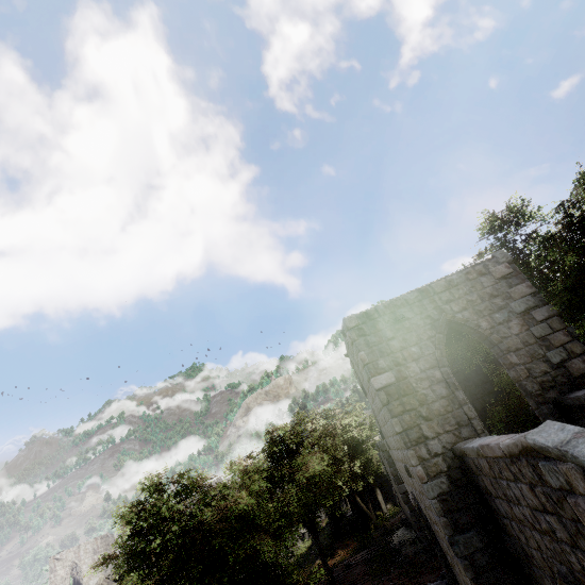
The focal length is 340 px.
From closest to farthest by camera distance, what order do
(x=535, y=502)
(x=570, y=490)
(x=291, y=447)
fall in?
(x=570, y=490)
(x=535, y=502)
(x=291, y=447)

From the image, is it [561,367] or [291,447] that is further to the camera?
[291,447]

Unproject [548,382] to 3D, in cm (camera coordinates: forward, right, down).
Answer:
(985, 720, 251)

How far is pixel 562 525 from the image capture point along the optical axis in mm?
5408

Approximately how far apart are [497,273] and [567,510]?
7.79 meters

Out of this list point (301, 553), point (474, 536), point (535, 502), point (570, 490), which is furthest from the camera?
point (301, 553)

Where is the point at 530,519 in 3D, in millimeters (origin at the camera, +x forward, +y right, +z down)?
(6479, 4310, 4099)

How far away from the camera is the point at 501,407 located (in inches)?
455

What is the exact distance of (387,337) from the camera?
36.4 feet

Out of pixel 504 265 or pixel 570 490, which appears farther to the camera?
pixel 504 265

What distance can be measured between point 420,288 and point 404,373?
2.94 meters

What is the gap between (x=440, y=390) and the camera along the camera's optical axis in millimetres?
10208

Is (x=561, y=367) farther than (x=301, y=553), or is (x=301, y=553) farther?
(x=301, y=553)

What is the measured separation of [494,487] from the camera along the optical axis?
25.0ft

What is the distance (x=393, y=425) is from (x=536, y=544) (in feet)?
12.6

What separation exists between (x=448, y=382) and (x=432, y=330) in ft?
5.34

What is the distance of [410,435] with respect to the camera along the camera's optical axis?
987 cm

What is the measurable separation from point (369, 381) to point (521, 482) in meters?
5.30

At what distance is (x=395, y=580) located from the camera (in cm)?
1636

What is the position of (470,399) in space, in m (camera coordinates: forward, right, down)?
(15.01, 7.65, 4.56)

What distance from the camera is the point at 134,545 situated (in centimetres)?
861

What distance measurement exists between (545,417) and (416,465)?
3766 mm

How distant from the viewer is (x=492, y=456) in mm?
6858
